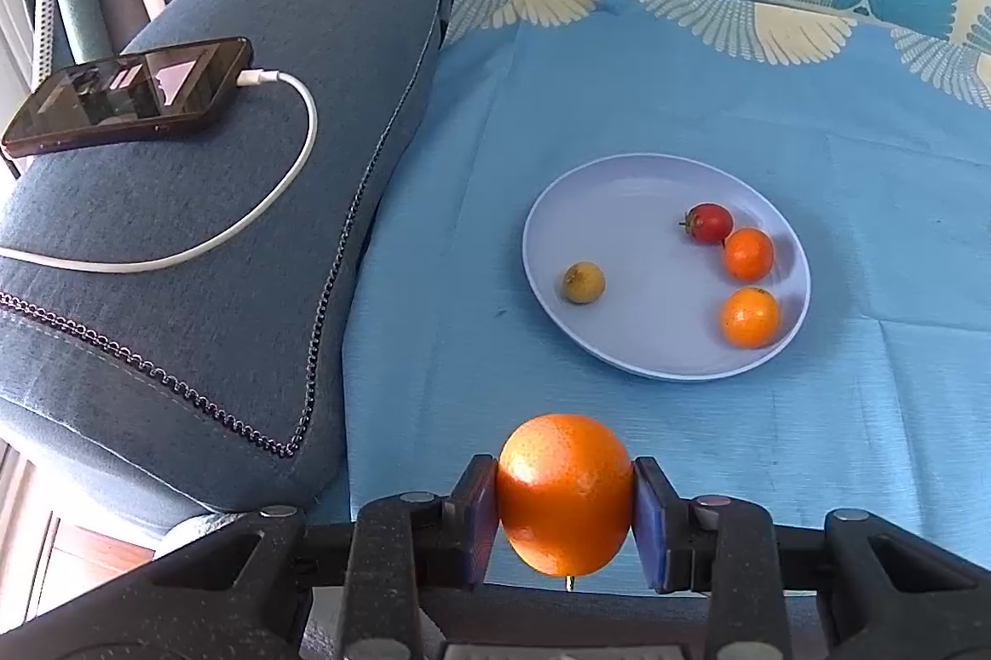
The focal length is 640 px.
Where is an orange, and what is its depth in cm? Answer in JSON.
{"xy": [564, 477], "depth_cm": 13.1}
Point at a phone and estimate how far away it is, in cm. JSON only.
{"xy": [161, 92], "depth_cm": 27.5}
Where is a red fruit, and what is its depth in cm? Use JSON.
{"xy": [705, 223], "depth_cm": 44.1}
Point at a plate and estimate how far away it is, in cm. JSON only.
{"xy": [616, 211], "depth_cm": 46.0}
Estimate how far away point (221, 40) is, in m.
0.30
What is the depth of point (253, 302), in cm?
28.7
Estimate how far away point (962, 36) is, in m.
0.65
